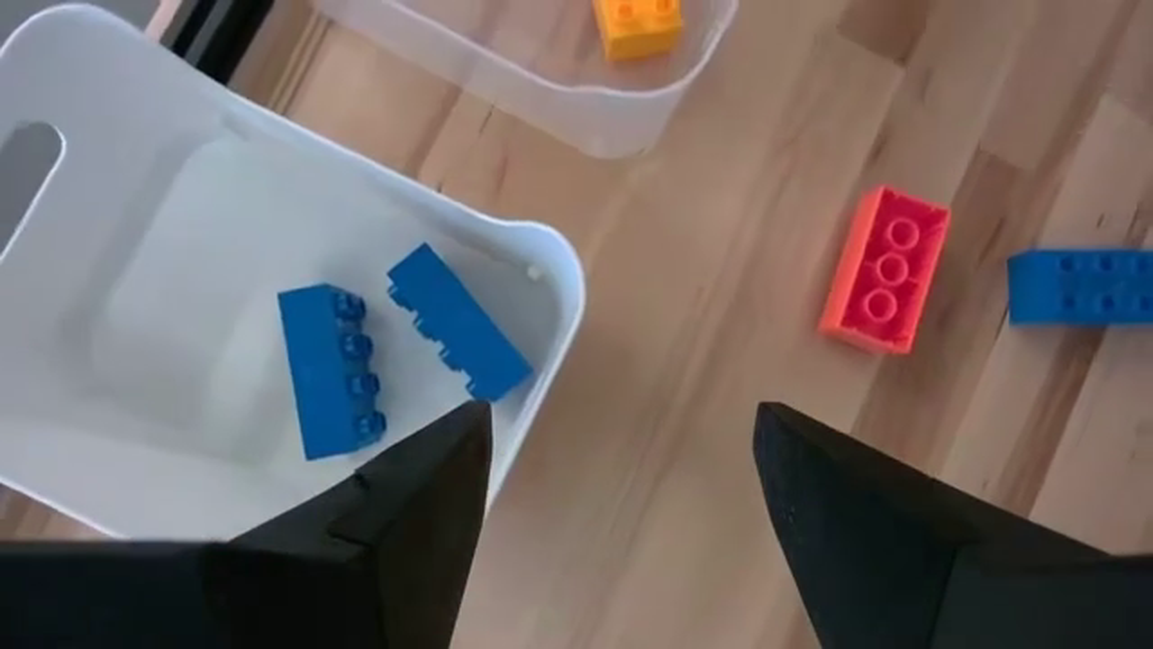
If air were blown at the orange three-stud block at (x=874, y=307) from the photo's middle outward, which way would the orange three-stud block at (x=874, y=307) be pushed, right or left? right
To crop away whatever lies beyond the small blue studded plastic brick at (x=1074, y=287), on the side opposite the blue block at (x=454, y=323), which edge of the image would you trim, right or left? right
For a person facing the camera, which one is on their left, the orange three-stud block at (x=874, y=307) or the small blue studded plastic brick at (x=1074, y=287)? the small blue studded plastic brick
